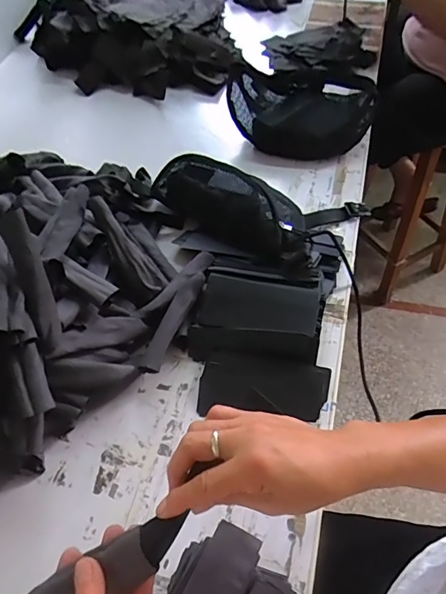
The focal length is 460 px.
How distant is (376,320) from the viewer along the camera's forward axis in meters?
1.543

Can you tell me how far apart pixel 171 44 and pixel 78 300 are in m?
0.694

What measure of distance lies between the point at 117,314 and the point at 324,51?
799mm

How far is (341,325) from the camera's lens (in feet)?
2.088

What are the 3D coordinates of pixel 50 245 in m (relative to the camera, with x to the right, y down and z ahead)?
(-0.205, -0.060, 0.563)

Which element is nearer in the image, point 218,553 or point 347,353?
point 218,553

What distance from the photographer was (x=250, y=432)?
31.6 cm

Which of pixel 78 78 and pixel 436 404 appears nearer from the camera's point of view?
pixel 78 78

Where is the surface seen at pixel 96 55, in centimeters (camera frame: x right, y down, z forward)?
(-26.7, -50.9, 102.7)

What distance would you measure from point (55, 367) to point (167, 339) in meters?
0.150

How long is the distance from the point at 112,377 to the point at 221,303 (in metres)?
0.167

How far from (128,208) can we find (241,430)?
53.2cm

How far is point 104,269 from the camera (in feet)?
2.029

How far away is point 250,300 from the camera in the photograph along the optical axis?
1.966ft

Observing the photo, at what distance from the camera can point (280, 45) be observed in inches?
43.37

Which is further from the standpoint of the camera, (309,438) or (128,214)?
(128,214)

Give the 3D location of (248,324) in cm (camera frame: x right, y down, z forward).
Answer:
(3.3, 3.6, 58.6)

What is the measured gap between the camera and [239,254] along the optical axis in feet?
2.195

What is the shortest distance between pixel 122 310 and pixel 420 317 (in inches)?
49.62

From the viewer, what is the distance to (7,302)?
479 millimetres

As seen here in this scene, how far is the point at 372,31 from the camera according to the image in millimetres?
1118

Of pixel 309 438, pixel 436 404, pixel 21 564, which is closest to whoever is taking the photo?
pixel 309 438

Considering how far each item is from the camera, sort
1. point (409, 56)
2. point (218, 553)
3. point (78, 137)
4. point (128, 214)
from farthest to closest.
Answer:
point (409, 56), point (78, 137), point (128, 214), point (218, 553)
